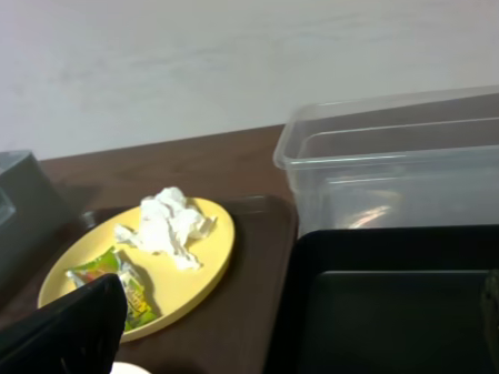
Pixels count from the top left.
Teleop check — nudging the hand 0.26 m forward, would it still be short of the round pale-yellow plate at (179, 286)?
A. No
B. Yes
A. No
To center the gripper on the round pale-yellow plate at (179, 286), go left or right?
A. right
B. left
B. left
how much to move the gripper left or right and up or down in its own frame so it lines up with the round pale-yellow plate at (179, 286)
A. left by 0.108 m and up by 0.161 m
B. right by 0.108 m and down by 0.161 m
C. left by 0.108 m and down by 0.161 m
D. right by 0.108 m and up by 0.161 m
C. left by 0.108 m and down by 0.161 m
